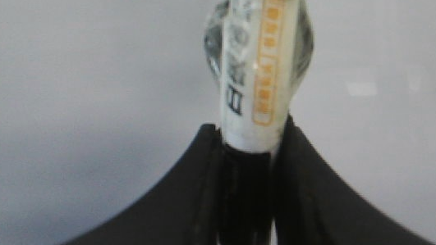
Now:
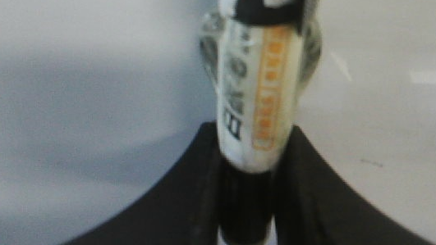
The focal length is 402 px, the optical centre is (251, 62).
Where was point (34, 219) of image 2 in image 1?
[27, 225]
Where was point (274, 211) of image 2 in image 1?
on the gripper
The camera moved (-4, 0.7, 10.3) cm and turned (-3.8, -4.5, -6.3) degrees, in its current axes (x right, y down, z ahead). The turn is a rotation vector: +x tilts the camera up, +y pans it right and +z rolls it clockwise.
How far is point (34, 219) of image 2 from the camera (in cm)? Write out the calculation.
Match in image 1: (27, 225)
Lens distortion: small
Without the rotation = (27, 225) rotated by (3.8, 4.5, 6.3) degrees = (57, 167)
Parallax in y = 167 - 219 = -52 px
Pixels from centre = 167 - 62 = 105 px
Depth = (focal length · move down - pixels from centre · move ahead) / parallax = (402 · 0.7 - 105 · 10.3) / (-52) = (281.4 - 1081.5) / (-52) = -800.1 / (-52) = 15.4 cm
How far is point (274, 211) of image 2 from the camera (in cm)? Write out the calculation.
Match in image 1: it moves with the camera, so can't triangulate
Depth by eye ≈ 10.7 cm
